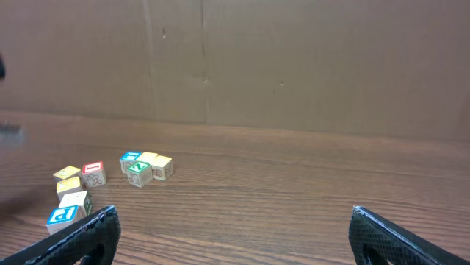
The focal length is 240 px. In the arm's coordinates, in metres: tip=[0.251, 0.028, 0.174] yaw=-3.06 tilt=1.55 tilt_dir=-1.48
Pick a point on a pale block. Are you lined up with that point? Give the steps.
Pale block: at (66, 216)
Spot straight below the gripper: below the picture
Gap right in the picture: about -0.214 m
Gap up in the picture: about 0.154 m
Picture right, in the arm's axes = (cos(yaw), sin(yaw)) = (cos(-3.06), sin(-3.06)) = (-0.997, -0.082)
Picture up, in the arm's axes = (-sin(yaw), cos(yaw)) = (0.082, -0.997)
Move = gap right * picture right + gap up * picture up = -0.214 * (-0.997, -0.082) + 0.154 * (0.082, -0.997) = (0.226, -0.136) m
New position = tip + move = (0.251, 0.028) + (0.226, -0.136) = (0.477, -0.108) m
Length of the move = sqrt(0.226^2 + (-0.136)^2) = 0.264 m
Lined up (within 0.02 m)? 0.264 >= 0.02, so no
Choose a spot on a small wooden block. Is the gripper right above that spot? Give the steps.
Small wooden block: at (139, 177)
Spot straight below the gripper: below the picture
Gap right in the picture: about -0.158 m
Gap up in the picture: about 0.254 m
Picture right, in the arm's axes = (cos(yaw), sin(yaw)) = (cos(-3.06), sin(-3.06)) = (-0.997, -0.082)
Picture up, in the arm's axes = (-sin(yaw), cos(yaw)) = (0.082, -0.997)
Move = gap right * picture right + gap up * picture up = -0.158 * (-0.997, -0.082) + 0.254 * (0.082, -0.997) = (0.178, -0.240) m
New position = tip + move = (0.251, 0.028) + (0.178, -0.240) = (0.429, -0.212) m
Length of the move = sqrt(0.178^2 + (-0.240)^2) = 0.299 m
Lined up (within 0.02 m)? 0.299 >= 0.02, so no
